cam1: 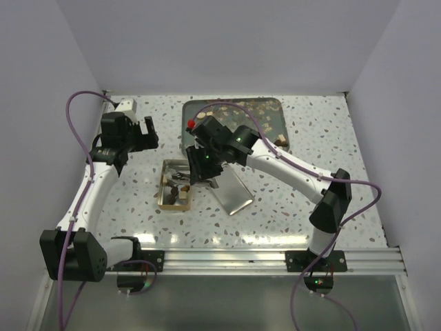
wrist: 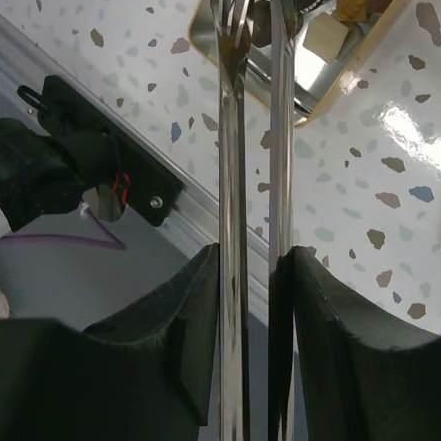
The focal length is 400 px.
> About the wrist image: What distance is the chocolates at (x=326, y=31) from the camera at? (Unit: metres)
0.271 meters
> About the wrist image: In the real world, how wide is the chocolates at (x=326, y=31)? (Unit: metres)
0.028 meters
